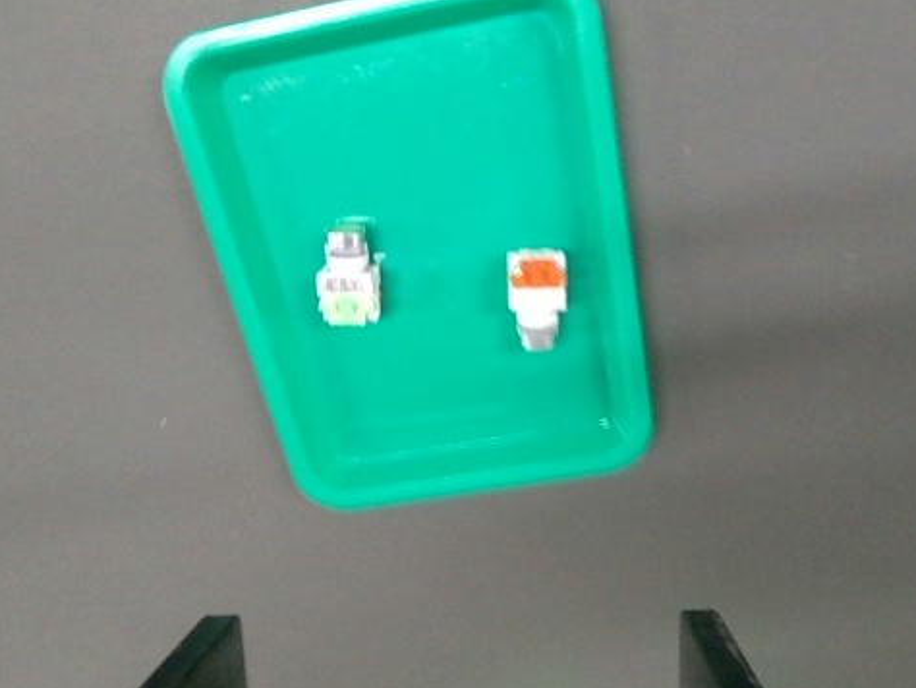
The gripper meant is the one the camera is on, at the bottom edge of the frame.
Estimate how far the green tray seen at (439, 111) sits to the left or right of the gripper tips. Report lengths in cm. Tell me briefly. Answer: 3.7 cm left, more or less.
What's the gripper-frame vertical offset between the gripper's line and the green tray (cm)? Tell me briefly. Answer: 20.5 cm up in the wrist view.
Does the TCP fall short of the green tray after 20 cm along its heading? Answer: Yes.
